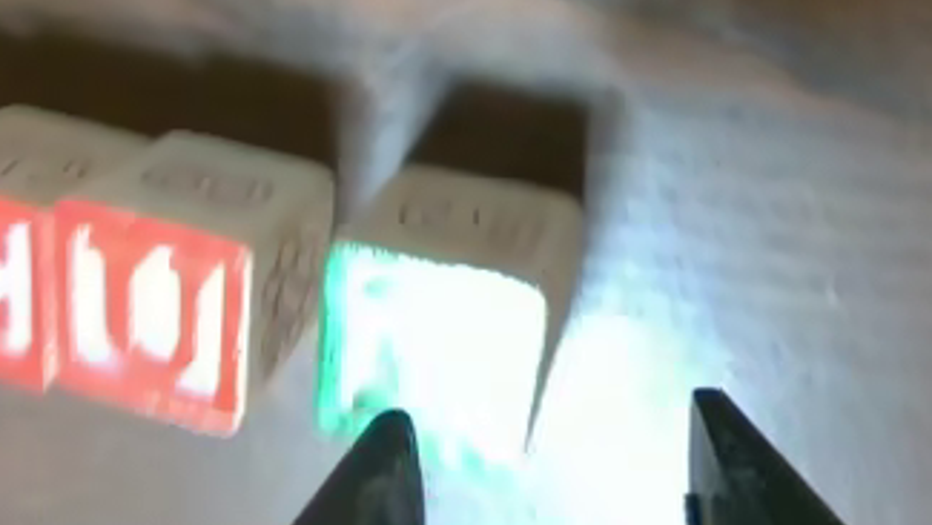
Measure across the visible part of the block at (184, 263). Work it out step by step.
Real size ≈ 4.3 cm
Edge pixels: (147, 414), (216, 138)
Apparent size = √((216 - 147)² + (414 - 138)²) = 284 px
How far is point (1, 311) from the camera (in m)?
0.14
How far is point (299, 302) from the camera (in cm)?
14.5
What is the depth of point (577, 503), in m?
0.16
